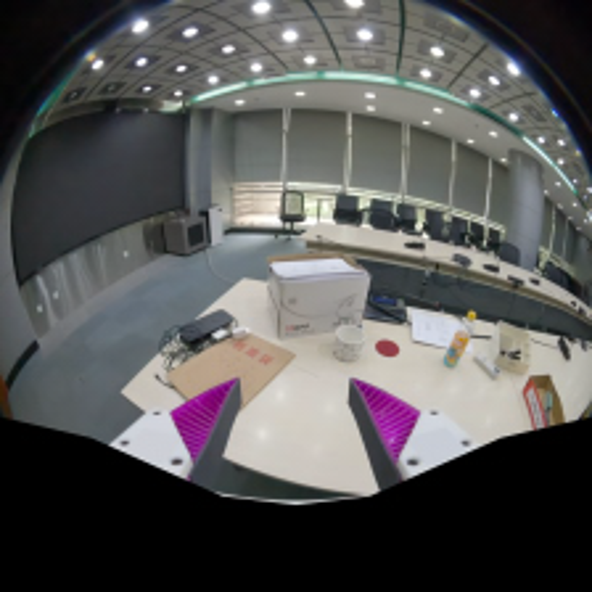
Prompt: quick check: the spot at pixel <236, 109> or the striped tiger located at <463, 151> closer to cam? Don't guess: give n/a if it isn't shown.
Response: n/a

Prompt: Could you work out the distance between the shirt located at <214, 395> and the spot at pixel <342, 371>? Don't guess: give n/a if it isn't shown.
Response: n/a

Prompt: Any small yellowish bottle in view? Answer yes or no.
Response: yes

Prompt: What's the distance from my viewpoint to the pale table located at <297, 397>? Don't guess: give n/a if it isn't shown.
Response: 57.0 centimetres

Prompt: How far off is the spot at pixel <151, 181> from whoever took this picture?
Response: 293.2 centimetres

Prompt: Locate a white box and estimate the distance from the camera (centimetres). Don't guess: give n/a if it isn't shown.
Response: <318, 292>, 72.2 centimetres

